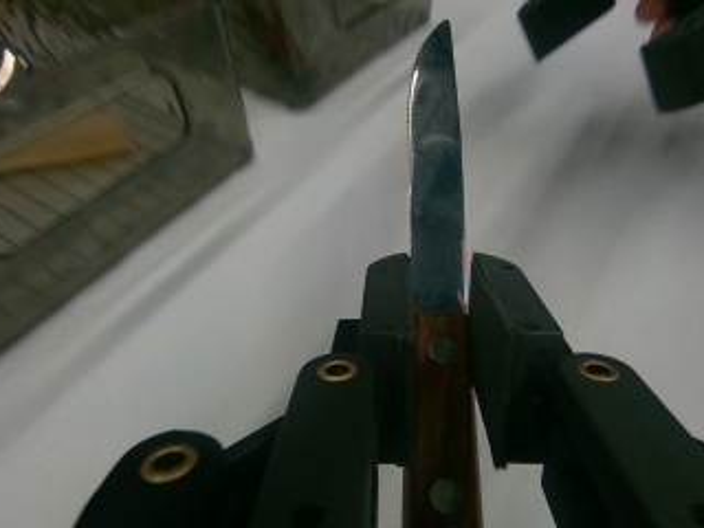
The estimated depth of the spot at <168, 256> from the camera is 20.2 centimetres.
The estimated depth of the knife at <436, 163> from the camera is 11.2 centimetres.
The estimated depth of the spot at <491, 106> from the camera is 26.8 centimetres.
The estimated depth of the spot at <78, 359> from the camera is 17.3 centimetres.
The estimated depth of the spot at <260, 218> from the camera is 21.5 centimetres.
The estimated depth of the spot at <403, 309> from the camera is 8.7 centimetres.
